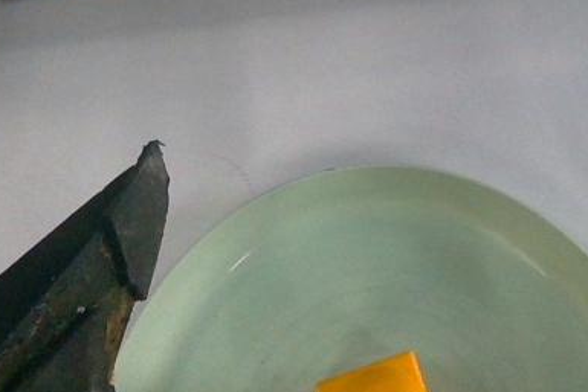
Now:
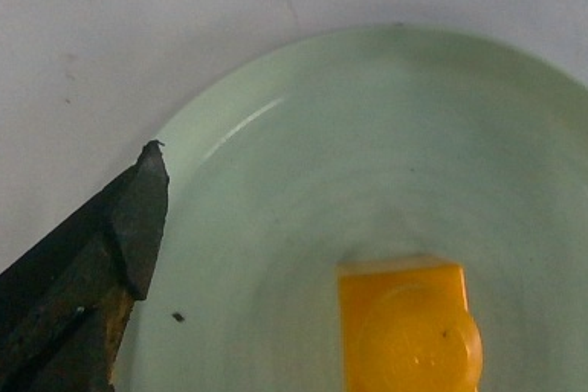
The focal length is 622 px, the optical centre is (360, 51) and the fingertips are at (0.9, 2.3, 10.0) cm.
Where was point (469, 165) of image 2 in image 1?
[418, 277]
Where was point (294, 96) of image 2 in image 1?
[258, 249]
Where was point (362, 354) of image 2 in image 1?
out of view
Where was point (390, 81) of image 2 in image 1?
[337, 219]
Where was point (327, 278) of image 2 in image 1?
out of view
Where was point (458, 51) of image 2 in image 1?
[389, 182]
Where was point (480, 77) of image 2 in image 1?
[411, 200]
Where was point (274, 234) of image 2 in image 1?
[261, 374]
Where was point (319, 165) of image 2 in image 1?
[290, 304]
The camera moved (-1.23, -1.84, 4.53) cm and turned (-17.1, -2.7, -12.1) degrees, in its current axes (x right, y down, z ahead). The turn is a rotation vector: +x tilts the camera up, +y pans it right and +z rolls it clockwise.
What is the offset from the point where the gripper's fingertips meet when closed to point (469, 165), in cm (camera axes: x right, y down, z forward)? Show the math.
In image 1: (418, 277)
Lens distortion: small
With the camera's turn undone = (418, 277) rotated by (17.1, 2.7, 12.1) degrees = (416, 93)
Shift in y = 93 - 165 = -72 px
Pixels from centre = 93 - 51 = 42 px
Depth = (focal length * move down - pixels from centre * move ahead) / shift = (622 * (-1.84) - 42 * 4.53) / (-72) = (-1144.48 - 190.26) / (-72) = -1334.74 / (-72) = 18.5 cm
Right of the camera = (x - centre x) * depth / focal length = (469 - 360) * 18.5 / 622 = 3.2 cm
Down from the camera = (y - centre y) * depth / focal length = (165 - 51) * 18.5 / 622 = 3.4 cm
From the fingertips = (right, down, depth) - fingertips = (3.2, 3.4, 18.5) - (0.9, 2.3, 10.0) = (2.3, 1.1, 8.5) cm
Between the fingers? no
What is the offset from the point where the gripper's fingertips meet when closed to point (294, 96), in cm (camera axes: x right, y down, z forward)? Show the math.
In image 1: (258, 249)
Lens distortion: small
With the camera's turn undone = (258, 249) rotated by (17.1, 2.7, 12.1) degrees = (273, 36)
Shift in y = 36 - 96 = -60 px
Pixels from centre = 36 - 51 = -15 px
Depth = (focal length * move down - pixels from centre * move ahead) / shift = (622 * (-1.84) - (-15) * 4.53) / (-60) = (-1144.48 - (-67.95)) / (-60) = -1076.53 / (-60) = 17.9 cm
Right of the camera = (x - centre x) * depth / focal length = (294 - 360) * 17.9 / 622 = -1.9 cm
Down from the camera = (y - centre y) * depth / focal length = (96 - 51) * 17.9 / 622 = 1.3 cm
From the fingertips = (right, down, depth) - fingertips = (-1.9, 1.3, 17.9) - (0.9, 2.3, 10.0) = (-2.8, -1.0, 7.9) cm
Between the fingers? no
